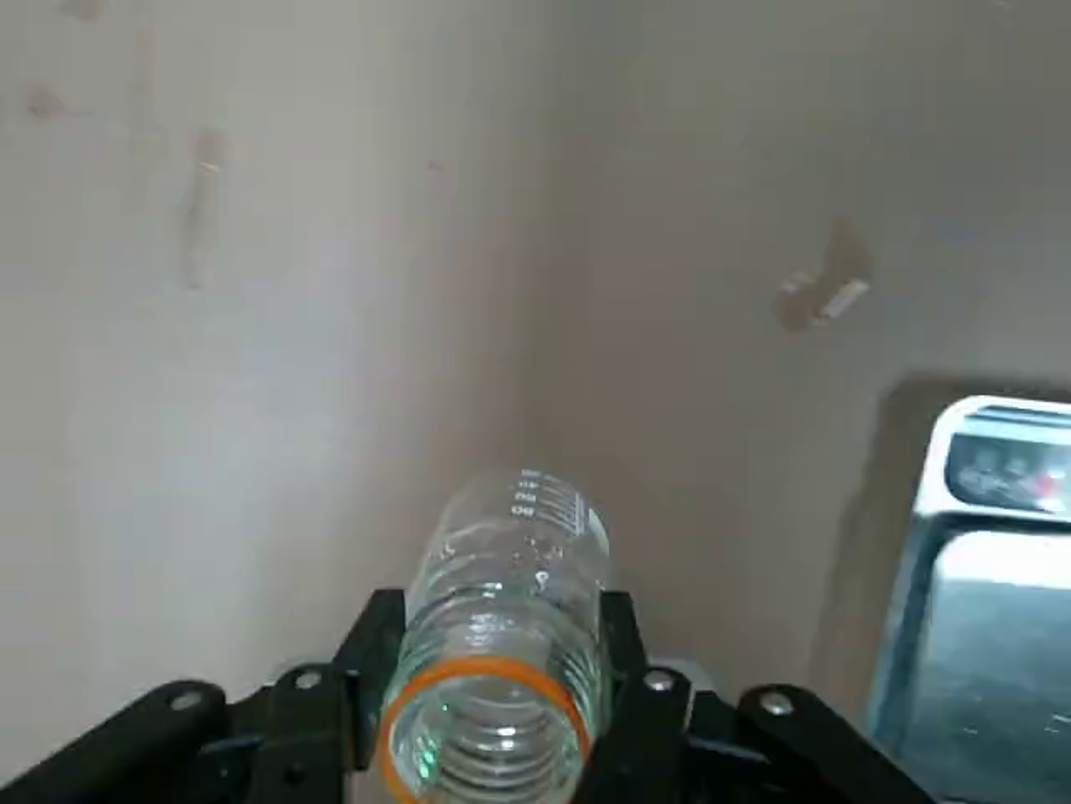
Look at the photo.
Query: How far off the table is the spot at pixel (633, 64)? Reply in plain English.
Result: It's 0 mm up.
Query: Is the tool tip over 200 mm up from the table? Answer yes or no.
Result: no
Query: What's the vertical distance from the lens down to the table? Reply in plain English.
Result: It's 315 mm up.
